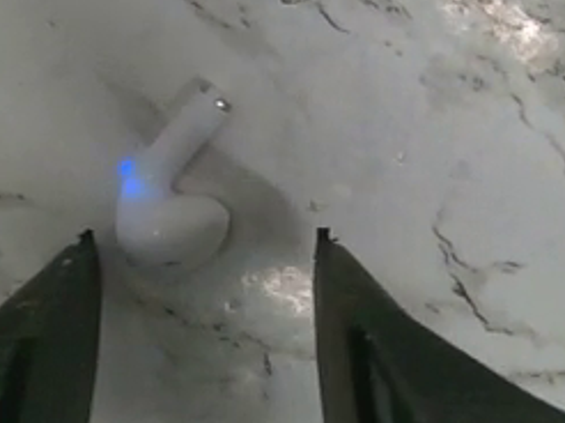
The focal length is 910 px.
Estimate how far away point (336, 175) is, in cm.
15.7
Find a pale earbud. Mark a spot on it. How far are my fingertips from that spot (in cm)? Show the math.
Where the fingertips would meet: pixel (205, 267), depth ≈ 14.9 cm
Pale earbud: pixel (161, 224), depth ≈ 15.6 cm
Ahead = object depth - fingertip depth = 15.6 - 14.9 = 0.7 cm
Right of the fingertips ≈ -0.8 cm
Down from the fingertips ≈ -0.6 cm
Straight-line distance = √(ahead² + right² + down²) = √(0.7² + (-0.8)² + (-0.6)²) = 1.2 cm
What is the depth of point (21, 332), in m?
0.105
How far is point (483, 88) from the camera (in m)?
0.156
